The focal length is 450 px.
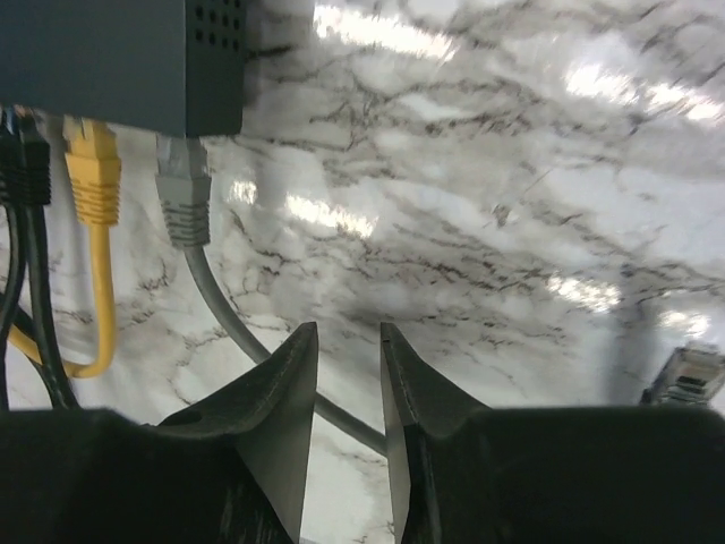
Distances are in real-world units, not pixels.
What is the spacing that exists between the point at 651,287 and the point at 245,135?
0.137 meters

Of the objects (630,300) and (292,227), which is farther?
(292,227)

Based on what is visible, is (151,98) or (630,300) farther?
(630,300)

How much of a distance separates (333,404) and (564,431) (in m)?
0.146

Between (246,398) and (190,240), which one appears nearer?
(246,398)

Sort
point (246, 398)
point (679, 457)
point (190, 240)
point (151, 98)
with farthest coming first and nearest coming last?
1. point (190, 240)
2. point (151, 98)
3. point (246, 398)
4. point (679, 457)

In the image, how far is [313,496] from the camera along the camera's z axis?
0.675 feet

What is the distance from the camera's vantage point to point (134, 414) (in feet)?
0.712

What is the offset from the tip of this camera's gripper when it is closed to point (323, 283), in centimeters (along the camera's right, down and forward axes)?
(-0.9, -1.6, 1.3)

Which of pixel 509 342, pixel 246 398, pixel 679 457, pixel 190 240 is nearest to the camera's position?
pixel 679 457

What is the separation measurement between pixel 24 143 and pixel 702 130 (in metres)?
0.198

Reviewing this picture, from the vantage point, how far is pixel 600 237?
131 millimetres

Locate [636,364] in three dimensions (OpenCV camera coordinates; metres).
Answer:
(0.088, 0.029, 0.143)

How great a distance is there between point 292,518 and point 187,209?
0.281 ft

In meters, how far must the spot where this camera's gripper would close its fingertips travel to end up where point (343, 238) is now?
0.032

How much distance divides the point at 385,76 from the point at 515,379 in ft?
0.358

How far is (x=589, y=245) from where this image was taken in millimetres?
133

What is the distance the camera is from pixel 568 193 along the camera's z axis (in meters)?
0.129

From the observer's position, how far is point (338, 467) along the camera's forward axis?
0.638 ft

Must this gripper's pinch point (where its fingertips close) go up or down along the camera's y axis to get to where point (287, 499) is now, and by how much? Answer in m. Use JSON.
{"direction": "down", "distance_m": 0.027}

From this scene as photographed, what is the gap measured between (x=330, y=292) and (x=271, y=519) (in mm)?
92

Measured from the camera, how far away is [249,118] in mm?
145

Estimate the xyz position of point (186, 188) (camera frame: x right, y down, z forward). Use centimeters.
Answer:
(-5.0, -2.4, 12.4)

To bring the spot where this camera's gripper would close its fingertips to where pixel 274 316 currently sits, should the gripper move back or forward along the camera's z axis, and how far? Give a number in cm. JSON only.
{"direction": "forward", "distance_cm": 2.4}

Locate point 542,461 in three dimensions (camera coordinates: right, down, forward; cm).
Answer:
(1.3, 1.3, 3.1)

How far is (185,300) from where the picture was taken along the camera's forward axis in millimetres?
182

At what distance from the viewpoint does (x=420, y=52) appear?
125mm
